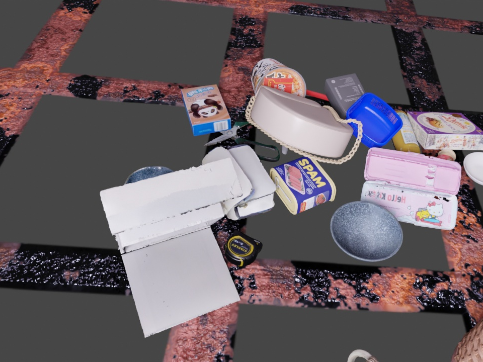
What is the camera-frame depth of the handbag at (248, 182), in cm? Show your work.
Edges: (219, 146), (251, 215)
Actual size parallel to the image plane ≈ 15.1 cm
Apparent size = √((251 − 219)² + (215 − 146)²) = 76 px
Focal length ≈ 460 px
Depth = focal length × actual size / apparent size = 460 × 15.1 / 76 = 91.4 cm
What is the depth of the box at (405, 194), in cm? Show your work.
Edges: (362, 186), (457, 200)
Actual size parallel to the image plane ≈ 20.1 cm
Apparent size = √((457 − 362)² + (200 − 186)²) = 96 px
Depth = focal length × actual size / apparent size = 460 × 20.1 / 96 = 96.3 cm
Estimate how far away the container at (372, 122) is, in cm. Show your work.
Edges: (354, 102), (391, 139)
Actual size parallel to the image plane ≈ 11.9 cm
Apparent size = √((391 − 354)² + (139 − 102)²) = 52 px
Depth = focal length × actual size / apparent size = 460 × 11.9 / 52 = 105.3 cm
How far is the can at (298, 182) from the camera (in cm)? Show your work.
Edges: (276, 194), (328, 174)
Actual size parallel to the image plane ≈ 11.3 cm
Apparent size = √((328 − 276)² + (194 − 174)²) = 56 px
Depth = focal length × actual size / apparent size = 460 × 11.3 / 56 = 92.8 cm
